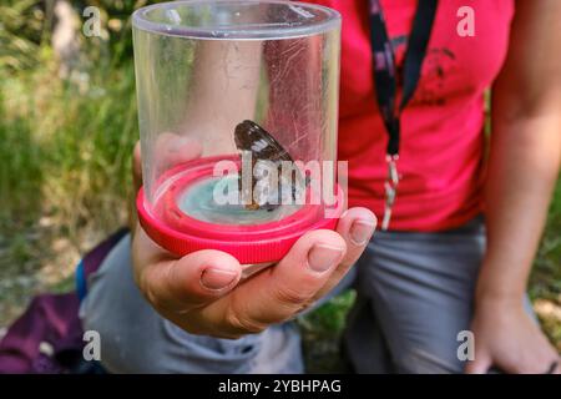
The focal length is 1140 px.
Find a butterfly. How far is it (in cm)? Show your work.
Pixel: (271, 153)
Edge pixels: (248, 120), (281, 202)
Size in the image = sqrt((281 - 248)^2 + (202 - 120)^2) = 88 px
Physical size: about 3.7 cm
Depth = focal length * physical size / size in the image = 1140 * 3.7 / 88 = 47.9 cm
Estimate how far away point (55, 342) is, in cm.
65.9
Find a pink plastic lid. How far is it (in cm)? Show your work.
Pixel: (226, 235)
Edge pixels: (139, 212), (333, 227)
Size in the image = sqrt((333 - 139)^2 + (227 - 212)^2) = 195 px
Physical size: about 7.8 cm
Depth = focal length * physical size / size in the image = 1140 * 7.8 / 195 = 45.6 cm
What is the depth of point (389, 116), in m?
0.57
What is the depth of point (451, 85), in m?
0.60
